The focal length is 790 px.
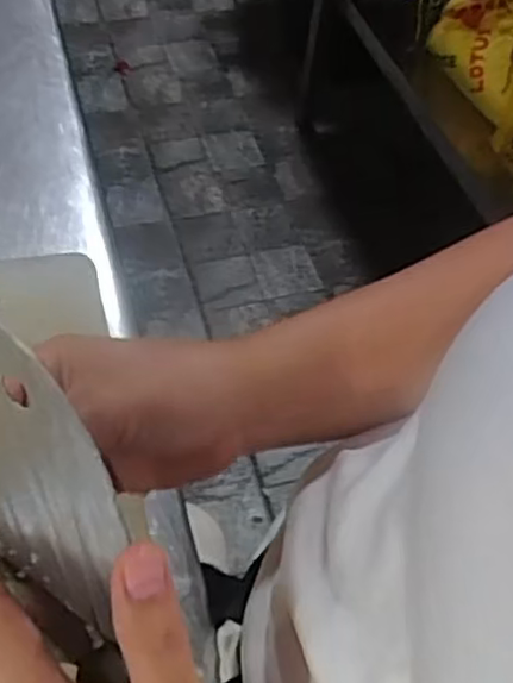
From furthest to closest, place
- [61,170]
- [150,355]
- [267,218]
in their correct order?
[267,218] > [61,170] > [150,355]

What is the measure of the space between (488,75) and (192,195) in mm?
754

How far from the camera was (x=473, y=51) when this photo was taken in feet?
4.80

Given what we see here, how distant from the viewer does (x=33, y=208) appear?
1.816 feet

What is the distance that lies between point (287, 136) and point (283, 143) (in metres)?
0.04

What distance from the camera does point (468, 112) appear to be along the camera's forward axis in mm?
1483

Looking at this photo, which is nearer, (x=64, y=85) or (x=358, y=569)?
(x=358, y=569)

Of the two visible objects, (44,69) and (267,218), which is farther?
(267,218)

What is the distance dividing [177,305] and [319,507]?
4.659 ft

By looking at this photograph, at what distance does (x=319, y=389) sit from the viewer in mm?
332

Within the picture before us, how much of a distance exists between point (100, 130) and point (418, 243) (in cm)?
84.7

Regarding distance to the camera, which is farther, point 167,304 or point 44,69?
point 167,304

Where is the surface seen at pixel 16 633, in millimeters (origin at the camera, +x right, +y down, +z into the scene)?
(-75, 90, 248)

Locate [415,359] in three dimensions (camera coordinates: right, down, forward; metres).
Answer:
(0.067, 0.007, 0.336)

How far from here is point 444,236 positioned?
73.02 inches

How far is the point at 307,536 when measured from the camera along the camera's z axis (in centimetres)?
30.0

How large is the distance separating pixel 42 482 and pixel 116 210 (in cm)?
164.5

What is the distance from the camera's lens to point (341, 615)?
26.3 cm

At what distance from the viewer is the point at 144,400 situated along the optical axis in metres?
0.29

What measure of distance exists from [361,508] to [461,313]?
10.9 cm

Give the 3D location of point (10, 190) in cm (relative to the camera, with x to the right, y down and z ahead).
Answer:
(-17.4, -10.7, 55.4)

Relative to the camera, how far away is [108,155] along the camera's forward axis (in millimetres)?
1941

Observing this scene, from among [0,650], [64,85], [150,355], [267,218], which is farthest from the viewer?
[267,218]
